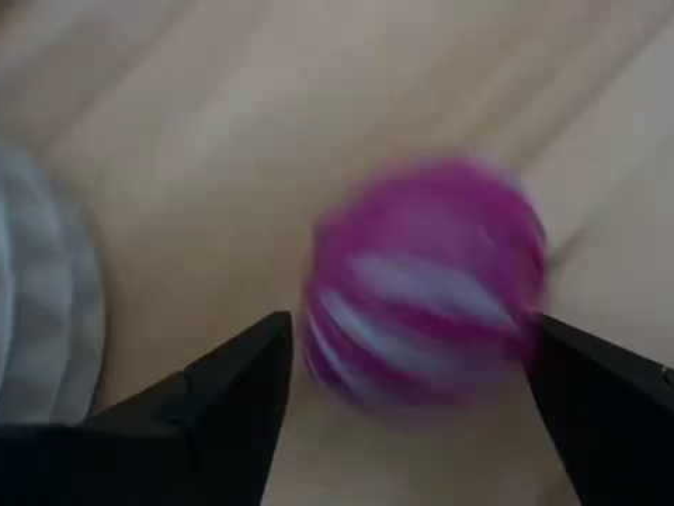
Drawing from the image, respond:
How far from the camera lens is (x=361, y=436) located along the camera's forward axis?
114mm

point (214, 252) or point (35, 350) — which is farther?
point (214, 252)

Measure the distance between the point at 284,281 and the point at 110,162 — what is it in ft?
0.224

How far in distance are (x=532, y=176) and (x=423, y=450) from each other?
0.249 ft

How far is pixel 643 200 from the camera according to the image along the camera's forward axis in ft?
0.362

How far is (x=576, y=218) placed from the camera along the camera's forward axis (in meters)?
0.113

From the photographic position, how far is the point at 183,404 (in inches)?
2.54

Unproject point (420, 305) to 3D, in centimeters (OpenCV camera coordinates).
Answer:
(1.7, 1.1, 9.3)

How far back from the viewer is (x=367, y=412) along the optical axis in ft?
0.377

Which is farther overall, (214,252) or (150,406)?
(214,252)

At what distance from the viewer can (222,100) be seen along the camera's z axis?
14.0 cm

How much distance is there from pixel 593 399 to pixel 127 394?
116mm

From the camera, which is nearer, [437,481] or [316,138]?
[437,481]

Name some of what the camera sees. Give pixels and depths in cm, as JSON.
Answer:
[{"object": "purple striped ball", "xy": [421, 302], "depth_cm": 9.3}]

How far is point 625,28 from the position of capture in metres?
0.119

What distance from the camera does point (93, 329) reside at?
0.125 m

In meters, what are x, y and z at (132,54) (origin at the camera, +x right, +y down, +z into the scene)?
(-0.065, -0.064, 0.150)

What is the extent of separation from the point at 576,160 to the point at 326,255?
7.1 centimetres
